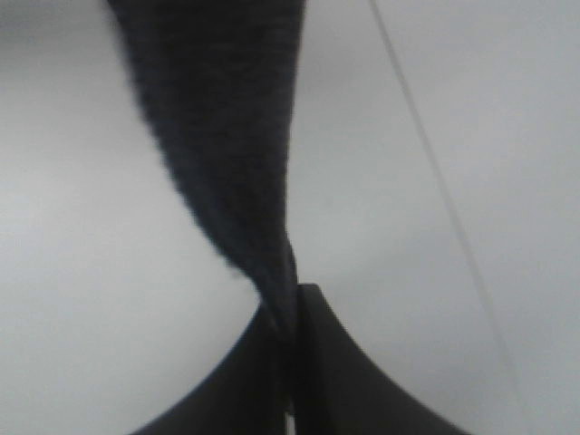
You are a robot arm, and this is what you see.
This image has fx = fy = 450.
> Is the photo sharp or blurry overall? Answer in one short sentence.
The photo is blurry overall.
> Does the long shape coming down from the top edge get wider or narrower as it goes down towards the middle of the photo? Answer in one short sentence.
It gets narrower as it goes down.
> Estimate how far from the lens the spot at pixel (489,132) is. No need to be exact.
502 mm
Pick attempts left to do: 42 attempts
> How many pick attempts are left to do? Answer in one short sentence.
There are 42 attempts left to do.
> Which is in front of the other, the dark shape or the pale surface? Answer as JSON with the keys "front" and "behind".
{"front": "dark shape", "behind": "pale surface"}
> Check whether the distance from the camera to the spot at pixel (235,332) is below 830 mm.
Yes
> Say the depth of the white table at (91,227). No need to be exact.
374 mm
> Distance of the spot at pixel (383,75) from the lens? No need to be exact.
471 mm
